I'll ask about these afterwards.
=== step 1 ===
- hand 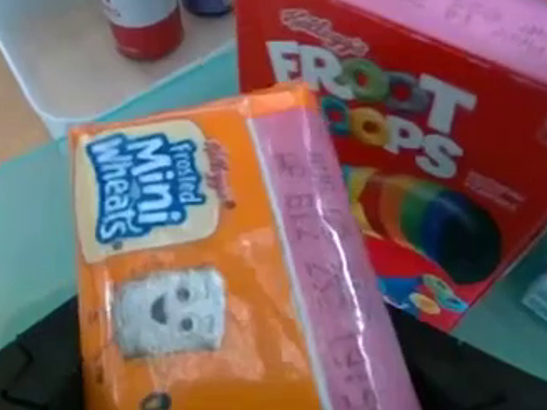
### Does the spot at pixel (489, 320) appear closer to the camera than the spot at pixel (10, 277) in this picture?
No

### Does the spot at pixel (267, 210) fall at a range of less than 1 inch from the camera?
No

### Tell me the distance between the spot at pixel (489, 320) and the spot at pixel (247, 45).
Around 5.1 inches

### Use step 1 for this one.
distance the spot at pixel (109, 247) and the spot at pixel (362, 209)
Around 3.4 inches

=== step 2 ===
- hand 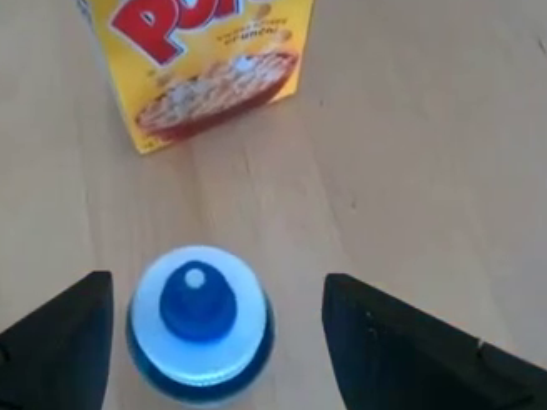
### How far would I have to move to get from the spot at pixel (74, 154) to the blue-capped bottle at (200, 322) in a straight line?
Around 5.6 inches

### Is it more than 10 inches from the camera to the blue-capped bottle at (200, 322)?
No

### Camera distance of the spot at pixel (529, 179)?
Around 9.3 inches

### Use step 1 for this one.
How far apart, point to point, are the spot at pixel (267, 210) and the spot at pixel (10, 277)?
Around 4.5 inches

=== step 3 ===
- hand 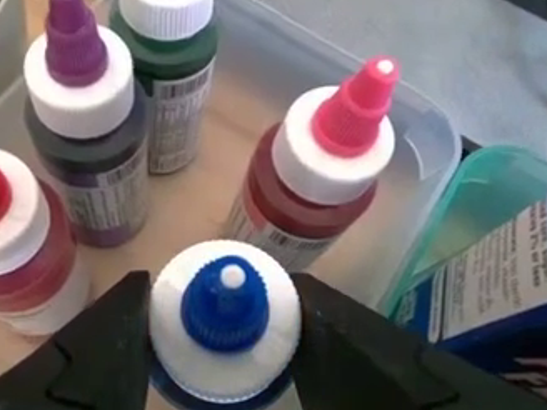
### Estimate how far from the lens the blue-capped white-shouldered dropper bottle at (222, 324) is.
Around 3.4 inches

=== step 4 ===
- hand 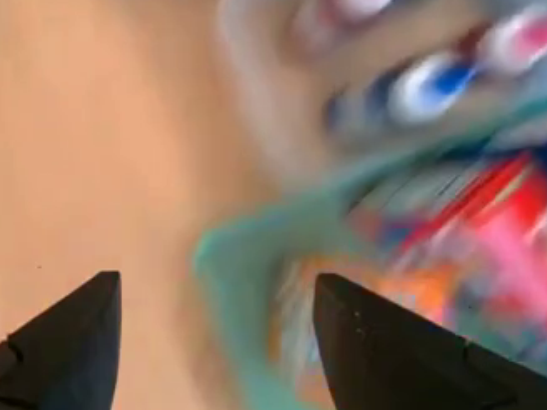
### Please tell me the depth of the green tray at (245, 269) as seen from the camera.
Around 14.1 inches

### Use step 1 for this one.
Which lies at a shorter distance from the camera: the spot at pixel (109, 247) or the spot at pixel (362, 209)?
The spot at pixel (109, 247)

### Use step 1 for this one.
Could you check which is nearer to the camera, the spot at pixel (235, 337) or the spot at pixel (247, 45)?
The spot at pixel (235, 337)

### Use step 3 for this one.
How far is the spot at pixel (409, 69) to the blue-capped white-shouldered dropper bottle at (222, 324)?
Around 54.3 inches

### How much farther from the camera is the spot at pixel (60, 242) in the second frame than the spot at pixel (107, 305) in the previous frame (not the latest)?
4.7 inches

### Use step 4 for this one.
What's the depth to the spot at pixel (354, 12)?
Around 11.7 inches

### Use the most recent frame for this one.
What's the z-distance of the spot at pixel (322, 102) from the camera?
Around 14.8 inches

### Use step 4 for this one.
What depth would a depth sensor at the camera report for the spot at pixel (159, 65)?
Around 13.4 inches

